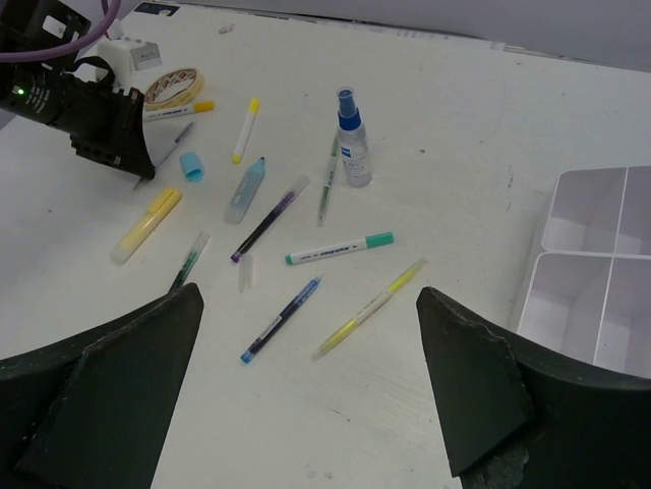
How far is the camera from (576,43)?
55.5cm

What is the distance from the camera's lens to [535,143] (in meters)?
0.479

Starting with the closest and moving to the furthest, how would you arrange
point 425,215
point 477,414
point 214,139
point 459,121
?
point 477,414 → point 425,215 → point 459,121 → point 214,139

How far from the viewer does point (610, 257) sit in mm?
298

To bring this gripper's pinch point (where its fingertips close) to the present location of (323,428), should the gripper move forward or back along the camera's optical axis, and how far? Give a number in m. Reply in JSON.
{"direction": "forward", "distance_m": 0.213}

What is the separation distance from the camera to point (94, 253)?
0.515 metres

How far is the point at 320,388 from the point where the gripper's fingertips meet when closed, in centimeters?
25.9

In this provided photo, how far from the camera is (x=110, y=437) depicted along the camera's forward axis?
0.088 meters

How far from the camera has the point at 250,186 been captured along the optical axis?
0.510 m

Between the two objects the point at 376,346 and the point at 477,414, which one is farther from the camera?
the point at 376,346

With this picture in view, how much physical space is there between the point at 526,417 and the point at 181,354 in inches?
4.03

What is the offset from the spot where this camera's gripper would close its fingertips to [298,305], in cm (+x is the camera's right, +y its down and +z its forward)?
(-2.3, 4.1, 27.5)

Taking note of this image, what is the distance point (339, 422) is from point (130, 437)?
29.4 centimetres

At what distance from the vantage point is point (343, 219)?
1.552ft

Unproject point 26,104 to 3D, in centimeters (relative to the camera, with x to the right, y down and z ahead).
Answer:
(-29.5, -14.4, 38.9)

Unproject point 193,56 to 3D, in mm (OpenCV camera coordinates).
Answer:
(-234, -343, 701)

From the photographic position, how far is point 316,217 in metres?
0.480

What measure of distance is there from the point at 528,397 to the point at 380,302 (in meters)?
0.337

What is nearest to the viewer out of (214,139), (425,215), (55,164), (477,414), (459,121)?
(477,414)

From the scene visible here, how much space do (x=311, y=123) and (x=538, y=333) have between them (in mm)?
389

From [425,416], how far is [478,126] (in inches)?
14.11

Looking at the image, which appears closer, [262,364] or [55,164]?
[262,364]

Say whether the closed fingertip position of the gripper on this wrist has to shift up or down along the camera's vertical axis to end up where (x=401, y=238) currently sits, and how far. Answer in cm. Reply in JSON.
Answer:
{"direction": "up", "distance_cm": 2.9}

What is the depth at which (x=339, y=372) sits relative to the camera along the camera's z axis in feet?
1.264

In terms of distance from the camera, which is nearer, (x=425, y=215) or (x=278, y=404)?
(x=278, y=404)

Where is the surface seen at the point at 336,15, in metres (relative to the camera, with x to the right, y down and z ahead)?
(0.019, -0.422, 0.712)

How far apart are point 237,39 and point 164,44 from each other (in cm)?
15.0
